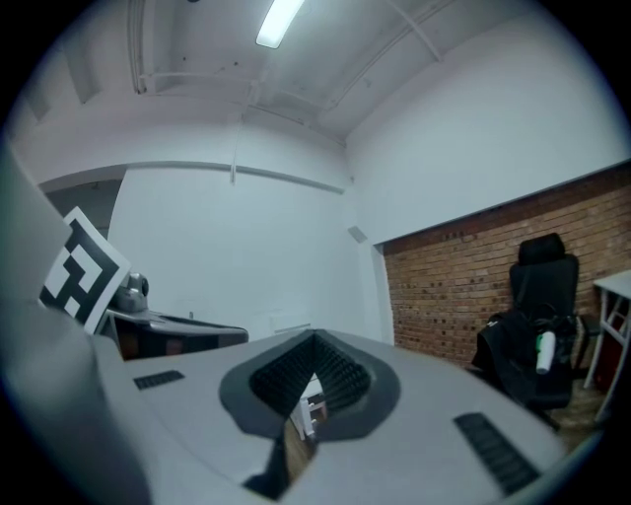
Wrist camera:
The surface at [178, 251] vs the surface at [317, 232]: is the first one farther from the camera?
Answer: no
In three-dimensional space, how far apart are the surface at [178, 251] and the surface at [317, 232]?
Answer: 1.17 metres
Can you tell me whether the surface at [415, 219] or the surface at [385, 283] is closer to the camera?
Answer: the surface at [415, 219]
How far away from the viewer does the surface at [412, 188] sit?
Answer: 1.17 metres
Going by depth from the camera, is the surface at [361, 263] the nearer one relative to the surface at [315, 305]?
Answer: no
